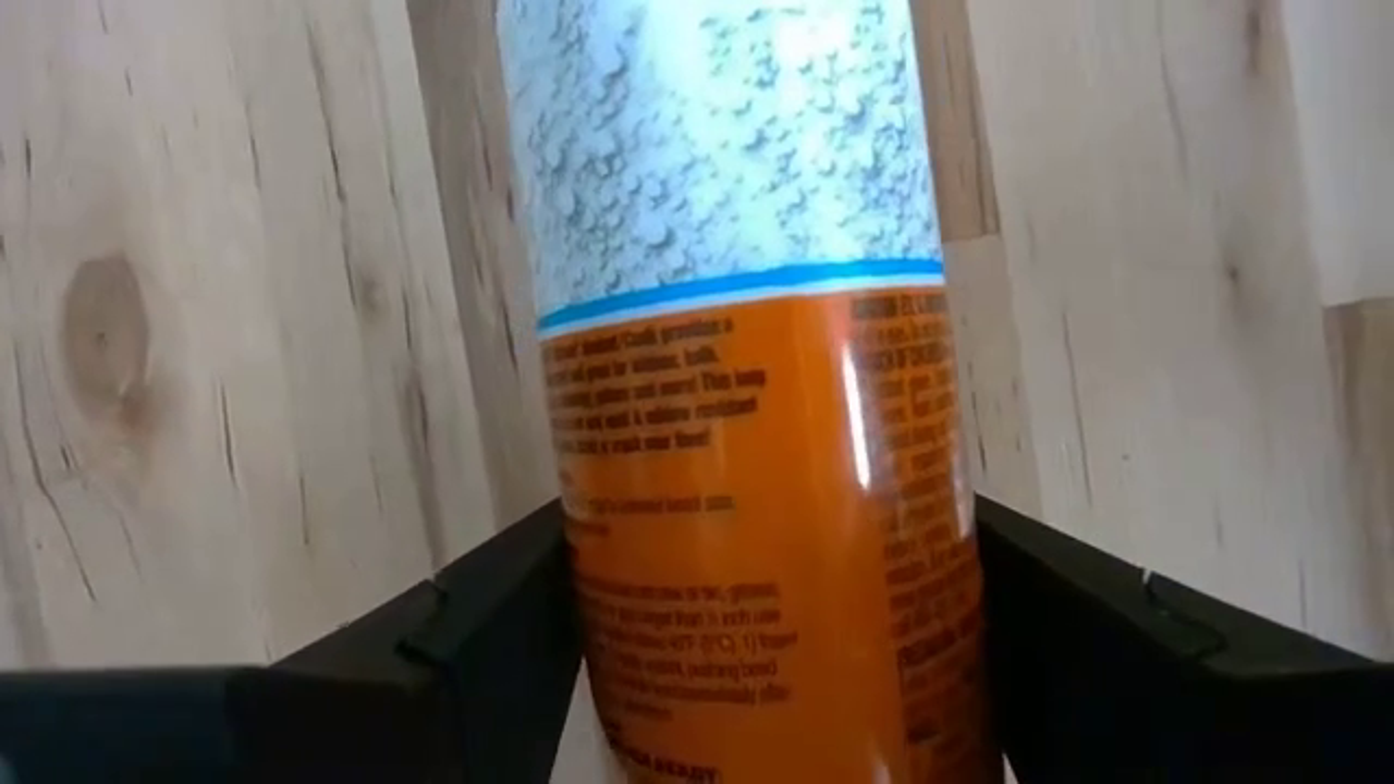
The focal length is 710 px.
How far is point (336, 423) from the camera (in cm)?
13.1
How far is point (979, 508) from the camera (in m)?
0.10
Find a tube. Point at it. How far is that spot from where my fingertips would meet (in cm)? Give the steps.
Where the fingertips would meet: at (776, 515), depth ≈ 10.9 cm
Tube: at (741, 438), depth ≈ 7.1 cm
Forward = object depth − fingertip depth = 7.1 − 10.9 = -3.8 cm
Right of the fingertips ≈ -0.7 cm
Down from the fingertips ≈ -1.4 cm
Straight-line distance = √(forward² + right² + down²) = √((-3.8)² + (-0.7)² + (-1.4)²) = 4.1 cm
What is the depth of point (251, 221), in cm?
13.0
